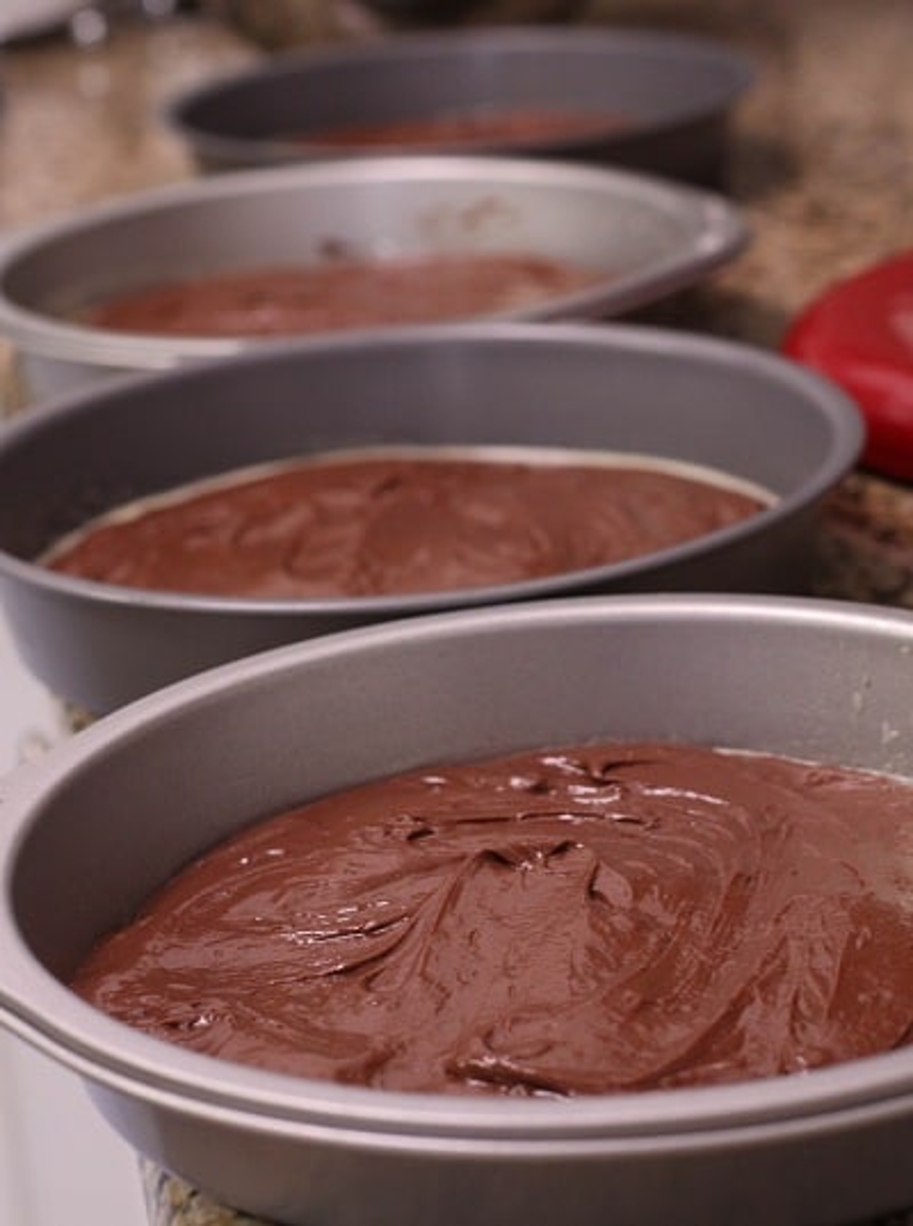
From the viewpoint of this photo, the cake pan rim at pixel 475,39 is 1.39 metres away.
The distance between the lens and the round metal cake pan at pixel 480,76 is 1.38 metres.
The round metal cake pan at pixel 480,76 and the chocolate cake batter at pixel 396,526 are 0.44 metres apart.
At its longest, the cake pan rim at pixel 475,39 measures roughly 0.23 metres.
